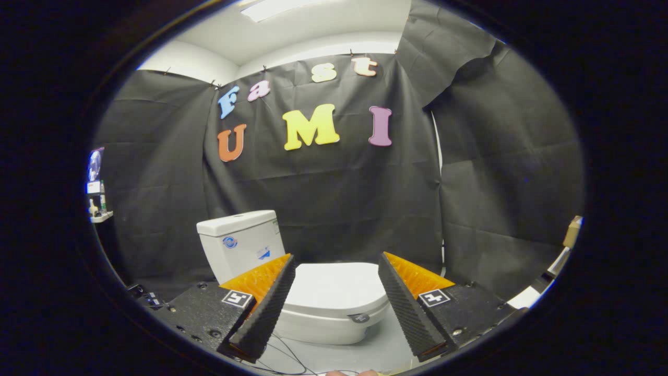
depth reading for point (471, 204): 61 cm
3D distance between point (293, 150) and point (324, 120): 32 cm
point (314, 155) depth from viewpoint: 110 cm
